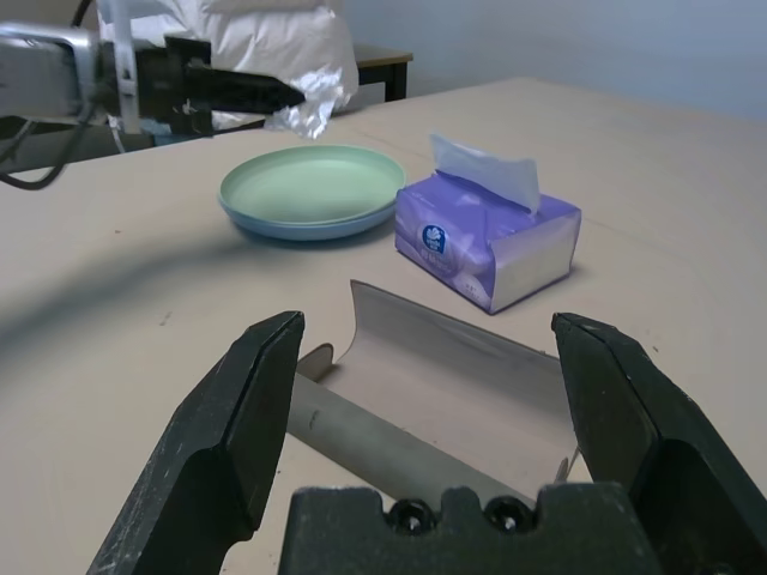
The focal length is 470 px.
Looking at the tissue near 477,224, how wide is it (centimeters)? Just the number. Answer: 14
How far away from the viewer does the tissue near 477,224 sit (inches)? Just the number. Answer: 13
